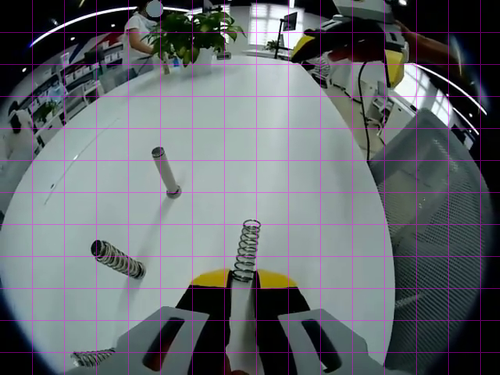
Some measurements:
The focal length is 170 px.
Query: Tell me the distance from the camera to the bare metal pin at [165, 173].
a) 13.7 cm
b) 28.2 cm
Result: a) 13.7 cm
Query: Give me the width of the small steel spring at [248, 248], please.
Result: 1.5 cm.
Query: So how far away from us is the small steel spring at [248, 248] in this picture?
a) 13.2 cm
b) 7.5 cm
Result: a) 13.2 cm
